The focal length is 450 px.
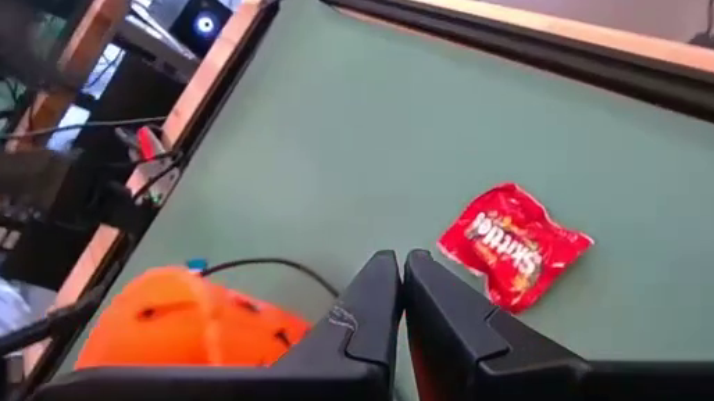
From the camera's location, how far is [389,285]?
0.084m

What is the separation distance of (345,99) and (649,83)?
0.274 meters

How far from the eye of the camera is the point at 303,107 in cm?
50.3

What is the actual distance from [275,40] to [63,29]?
133.1 centimetres

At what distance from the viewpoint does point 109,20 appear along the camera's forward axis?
4.870 feet

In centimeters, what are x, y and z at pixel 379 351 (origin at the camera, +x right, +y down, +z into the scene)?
(0.3, 2.0, 6.1)

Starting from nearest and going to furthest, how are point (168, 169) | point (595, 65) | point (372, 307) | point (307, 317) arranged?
point (372, 307)
point (595, 65)
point (307, 317)
point (168, 169)

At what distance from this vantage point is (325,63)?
507mm

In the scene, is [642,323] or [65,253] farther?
[65,253]

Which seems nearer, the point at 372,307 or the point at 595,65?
the point at 372,307

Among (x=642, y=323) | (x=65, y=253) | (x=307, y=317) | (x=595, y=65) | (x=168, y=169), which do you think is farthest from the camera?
(x=65, y=253)

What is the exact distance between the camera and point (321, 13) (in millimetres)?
546

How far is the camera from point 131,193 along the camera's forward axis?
608 mm

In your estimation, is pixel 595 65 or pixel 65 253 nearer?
pixel 595 65

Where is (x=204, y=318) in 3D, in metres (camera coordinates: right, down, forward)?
(-0.088, 0.069, 0.265)

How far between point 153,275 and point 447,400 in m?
0.279

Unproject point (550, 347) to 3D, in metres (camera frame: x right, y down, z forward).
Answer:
(0.027, 0.021, 0.063)

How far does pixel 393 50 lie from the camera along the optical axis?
44.1cm

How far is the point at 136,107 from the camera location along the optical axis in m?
1.534

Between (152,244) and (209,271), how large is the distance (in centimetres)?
15.8

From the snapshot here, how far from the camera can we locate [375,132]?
0.419m

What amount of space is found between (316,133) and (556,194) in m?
0.260

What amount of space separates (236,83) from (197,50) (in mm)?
1785
